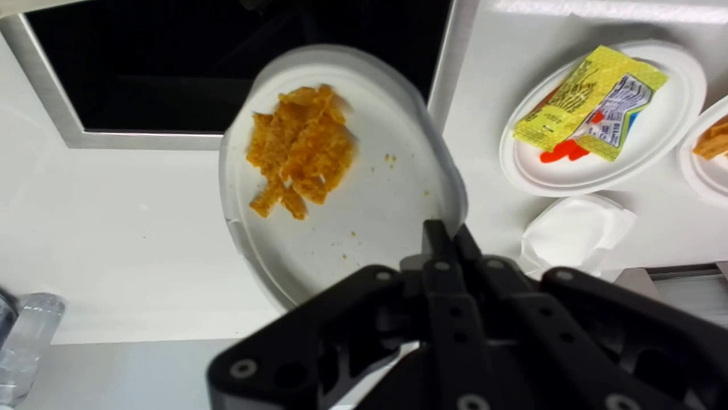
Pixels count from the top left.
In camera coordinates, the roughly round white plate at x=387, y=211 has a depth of 7 inches.
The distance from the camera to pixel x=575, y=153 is 14 inches.
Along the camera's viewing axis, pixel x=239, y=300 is 20 inches out.
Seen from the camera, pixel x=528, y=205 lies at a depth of 16 inches.
